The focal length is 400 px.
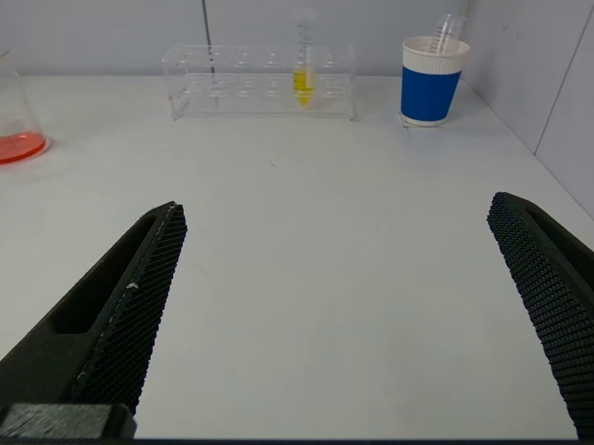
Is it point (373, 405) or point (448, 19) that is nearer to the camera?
point (373, 405)

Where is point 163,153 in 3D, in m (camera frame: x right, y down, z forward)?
(-0.149, -0.077, 0.454)

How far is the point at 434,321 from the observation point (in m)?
0.27

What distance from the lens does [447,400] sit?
0.733ft

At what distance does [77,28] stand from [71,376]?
0.73m

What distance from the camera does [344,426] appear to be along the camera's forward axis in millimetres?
213

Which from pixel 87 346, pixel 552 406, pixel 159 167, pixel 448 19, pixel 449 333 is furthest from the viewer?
pixel 448 19

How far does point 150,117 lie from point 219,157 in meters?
0.15

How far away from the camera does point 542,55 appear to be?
1.413ft

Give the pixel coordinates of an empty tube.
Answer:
[442,31]

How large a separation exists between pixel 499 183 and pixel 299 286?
243mm

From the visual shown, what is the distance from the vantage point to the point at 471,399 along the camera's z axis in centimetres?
22.3

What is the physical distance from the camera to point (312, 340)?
0.26 metres

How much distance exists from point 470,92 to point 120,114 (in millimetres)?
503

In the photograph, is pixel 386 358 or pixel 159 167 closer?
pixel 386 358

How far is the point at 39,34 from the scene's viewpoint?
2.128 ft

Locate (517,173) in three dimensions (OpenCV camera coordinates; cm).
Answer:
(23.0, -5.1, 41.4)

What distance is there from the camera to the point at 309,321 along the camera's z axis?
0.27 metres
